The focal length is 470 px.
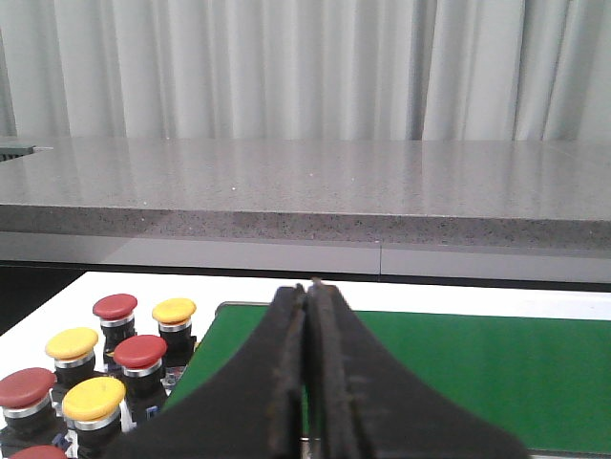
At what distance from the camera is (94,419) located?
30.0 cm

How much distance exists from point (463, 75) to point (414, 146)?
9.37 inches

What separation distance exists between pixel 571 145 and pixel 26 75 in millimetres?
1330

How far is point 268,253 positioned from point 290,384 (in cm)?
56.4

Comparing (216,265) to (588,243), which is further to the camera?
(216,265)

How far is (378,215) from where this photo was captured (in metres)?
0.59

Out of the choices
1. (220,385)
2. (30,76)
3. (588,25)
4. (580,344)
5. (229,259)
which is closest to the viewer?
(220,385)

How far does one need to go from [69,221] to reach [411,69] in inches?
33.45

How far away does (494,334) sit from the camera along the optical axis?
378 mm

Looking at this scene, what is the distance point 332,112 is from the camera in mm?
1212

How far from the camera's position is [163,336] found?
0.41m

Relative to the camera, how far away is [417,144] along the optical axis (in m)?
1.13

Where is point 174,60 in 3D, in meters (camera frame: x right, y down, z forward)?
(-0.316, -0.353, 1.127)

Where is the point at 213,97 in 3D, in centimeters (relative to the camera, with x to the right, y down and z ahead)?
(-23.5, -28.1, 118.8)

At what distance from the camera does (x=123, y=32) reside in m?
1.13

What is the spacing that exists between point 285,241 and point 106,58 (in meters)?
0.83

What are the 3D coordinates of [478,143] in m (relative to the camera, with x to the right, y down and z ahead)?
(0.416, -0.155, 1.133)

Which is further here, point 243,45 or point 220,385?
point 243,45

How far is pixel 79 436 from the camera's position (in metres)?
0.31

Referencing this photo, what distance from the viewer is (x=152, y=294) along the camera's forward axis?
1.989 feet

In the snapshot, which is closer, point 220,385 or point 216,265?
point 220,385

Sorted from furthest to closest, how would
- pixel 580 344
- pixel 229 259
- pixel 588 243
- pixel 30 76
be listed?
pixel 30 76 → pixel 229 259 → pixel 588 243 → pixel 580 344

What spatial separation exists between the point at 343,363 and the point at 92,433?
11.48 inches
